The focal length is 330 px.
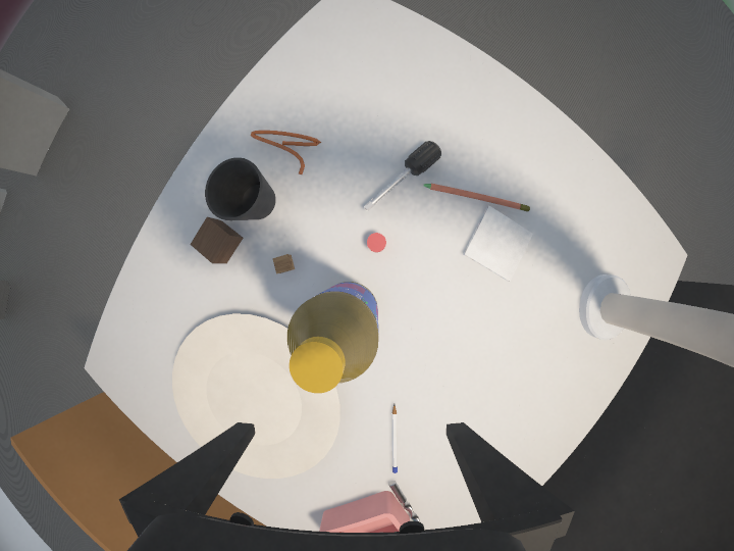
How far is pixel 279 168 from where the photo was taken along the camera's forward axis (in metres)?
0.39

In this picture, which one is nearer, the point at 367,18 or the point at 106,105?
the point at 367,18

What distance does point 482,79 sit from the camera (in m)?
0.37

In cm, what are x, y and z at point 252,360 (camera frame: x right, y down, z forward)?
(-14.6, 10.9, 39.3)

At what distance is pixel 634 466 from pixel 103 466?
0.90m

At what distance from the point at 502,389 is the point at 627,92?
1746 millimetres

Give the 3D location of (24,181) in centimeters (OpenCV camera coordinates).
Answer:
(-223.6, -61.7, 124.5)

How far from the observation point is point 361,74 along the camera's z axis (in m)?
0.38

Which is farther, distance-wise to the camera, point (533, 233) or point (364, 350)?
point (533, 233)

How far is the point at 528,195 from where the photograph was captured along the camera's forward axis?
0.38m

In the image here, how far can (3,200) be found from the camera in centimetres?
124.5

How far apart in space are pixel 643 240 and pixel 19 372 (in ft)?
10.17

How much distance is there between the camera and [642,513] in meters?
0.26

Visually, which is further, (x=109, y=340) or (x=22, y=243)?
(x=22, y=243)

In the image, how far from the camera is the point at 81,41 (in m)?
1.20

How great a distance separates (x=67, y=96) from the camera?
1.21 m

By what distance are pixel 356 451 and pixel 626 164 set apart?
5.323 ft
